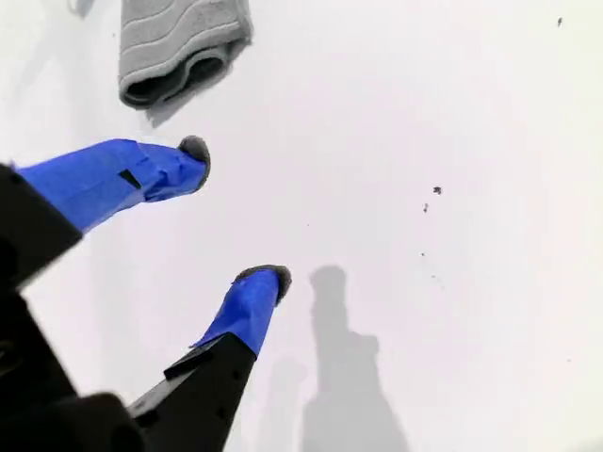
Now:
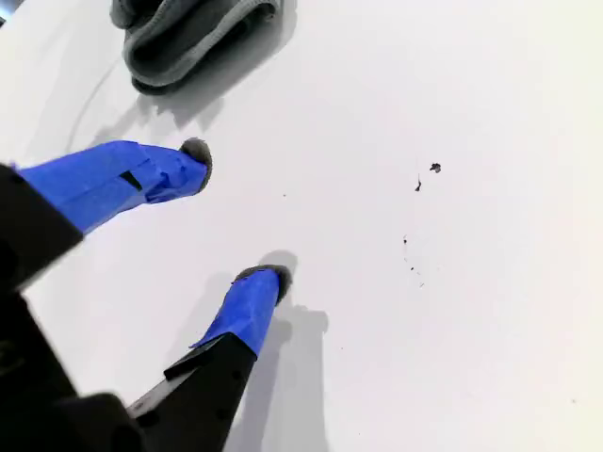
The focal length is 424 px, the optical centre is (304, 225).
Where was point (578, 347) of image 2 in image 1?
[587, 338]
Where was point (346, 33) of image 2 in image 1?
[352, 91]
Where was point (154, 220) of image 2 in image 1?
[211, 272]
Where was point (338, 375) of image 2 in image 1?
[403, 384]
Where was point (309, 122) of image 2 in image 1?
[335, 174]
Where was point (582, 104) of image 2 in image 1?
[563, 144]
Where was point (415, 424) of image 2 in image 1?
[472, 414]
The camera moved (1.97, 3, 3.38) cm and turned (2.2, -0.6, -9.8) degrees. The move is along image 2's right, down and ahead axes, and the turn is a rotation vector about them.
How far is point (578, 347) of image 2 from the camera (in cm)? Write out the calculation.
Same point in image 1: (587, 338)
Lens distortion: small
Without the rotation = (587, 338) rotated by (-2.2, 0.6, 9.8) degrees = (572, 405)
Disparity in y = 405 - 347 = 58 px
Pixels from centre = 405 - 225 = 180 px
Depth = (focal length × move down - pixels from centre × move ahead) / disparity = (424 × 3 - 180 × 3.38) / 58 = (1272 - 608.4) / 58 = 663.6 / 58 = 11.4 cm
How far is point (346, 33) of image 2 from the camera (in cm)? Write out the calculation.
Same point in image 1: (352, 91)
Lens distortion: small
Without the rotation = (352, 91) rotated by (-2.2, 0.6, 9.8) degrees = (376, 119)
Disparity in y = 119 - 33 = 86 px
Pixels from centre = 119 - 225 = -106 px
Depth = (focal length × move down - pixels from centre × move ahead) / disparity = (424 × 3 - (-106) × 3.38) / 86 = (1272 - (-358.28)) / 86 = 1630.28 / 86 = 19.0 cm
